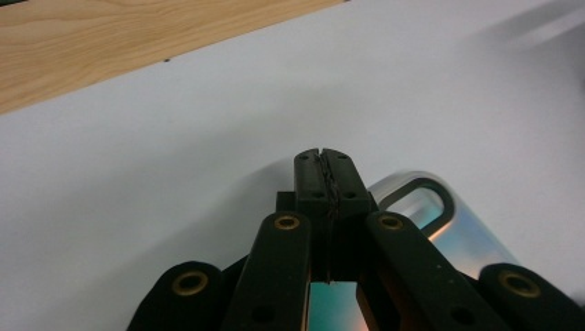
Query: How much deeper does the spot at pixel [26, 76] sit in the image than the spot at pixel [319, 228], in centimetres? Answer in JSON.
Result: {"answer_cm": 7.0}
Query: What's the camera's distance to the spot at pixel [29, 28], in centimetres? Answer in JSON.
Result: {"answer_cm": 16.2}
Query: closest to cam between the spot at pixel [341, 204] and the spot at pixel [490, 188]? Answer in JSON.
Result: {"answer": "spot at pixel [341, 204]"}
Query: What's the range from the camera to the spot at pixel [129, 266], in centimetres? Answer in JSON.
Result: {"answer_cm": 9.9}
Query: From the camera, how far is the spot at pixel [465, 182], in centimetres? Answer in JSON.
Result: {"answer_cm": 12.6}
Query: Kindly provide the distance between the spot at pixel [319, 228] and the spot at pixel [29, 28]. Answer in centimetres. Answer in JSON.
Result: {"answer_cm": 19.4}
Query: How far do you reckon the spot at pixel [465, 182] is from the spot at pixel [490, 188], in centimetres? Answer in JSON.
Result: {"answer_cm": 1.1}
